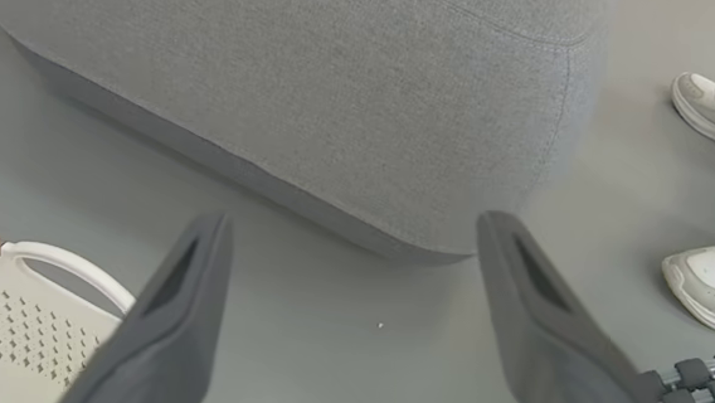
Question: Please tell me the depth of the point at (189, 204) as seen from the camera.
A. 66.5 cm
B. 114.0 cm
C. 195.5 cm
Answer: A.

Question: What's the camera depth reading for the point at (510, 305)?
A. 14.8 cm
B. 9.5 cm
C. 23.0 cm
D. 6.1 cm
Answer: B.

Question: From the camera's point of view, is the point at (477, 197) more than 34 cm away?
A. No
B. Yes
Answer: B.

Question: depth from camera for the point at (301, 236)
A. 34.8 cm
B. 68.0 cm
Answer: B.

